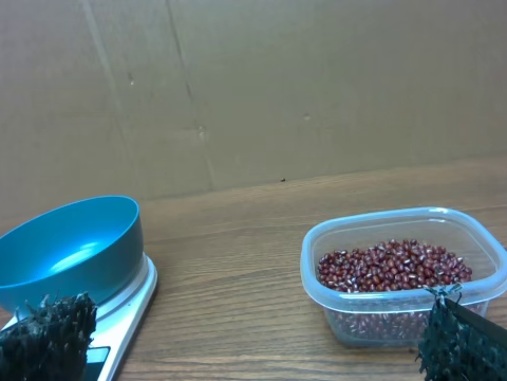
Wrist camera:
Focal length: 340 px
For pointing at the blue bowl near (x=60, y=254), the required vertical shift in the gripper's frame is down.
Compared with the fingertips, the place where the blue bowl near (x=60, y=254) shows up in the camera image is higher.
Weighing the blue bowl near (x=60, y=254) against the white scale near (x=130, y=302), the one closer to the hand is the white scale.
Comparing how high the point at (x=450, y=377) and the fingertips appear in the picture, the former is lower.
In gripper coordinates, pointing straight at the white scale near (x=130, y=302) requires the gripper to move down.
